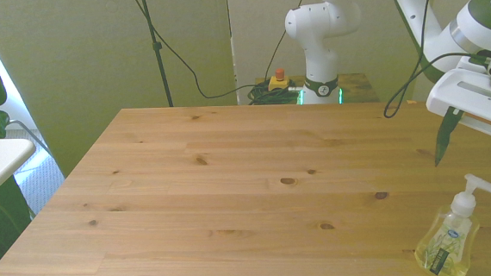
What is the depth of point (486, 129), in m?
0.50
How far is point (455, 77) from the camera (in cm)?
52.7
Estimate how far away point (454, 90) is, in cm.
51.5
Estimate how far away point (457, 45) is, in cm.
56.8
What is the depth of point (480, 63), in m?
0.52
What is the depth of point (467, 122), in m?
0.51
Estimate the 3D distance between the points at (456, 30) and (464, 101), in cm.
14.2
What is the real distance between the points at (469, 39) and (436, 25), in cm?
13.8
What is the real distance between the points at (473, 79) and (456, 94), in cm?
4.0
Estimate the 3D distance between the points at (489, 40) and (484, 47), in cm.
1.3
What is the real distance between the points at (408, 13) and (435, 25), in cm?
5.7
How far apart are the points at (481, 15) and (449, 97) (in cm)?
14.4
